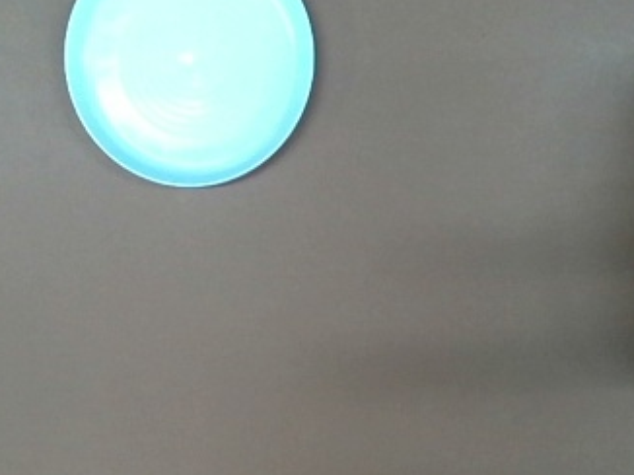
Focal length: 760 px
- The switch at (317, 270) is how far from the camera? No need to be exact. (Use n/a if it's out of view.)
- n/a
- Give the depth of the surface at (201, 220) relative to the camera. No need to be exact.
- 0.59 m
- Point to the empty light-blue plate. (Use n/a if it's out of view.)
- (187, 55)
- So how far away from us is the surface at (257, 273) in this picture? No need to be exact.
- 0.60 m
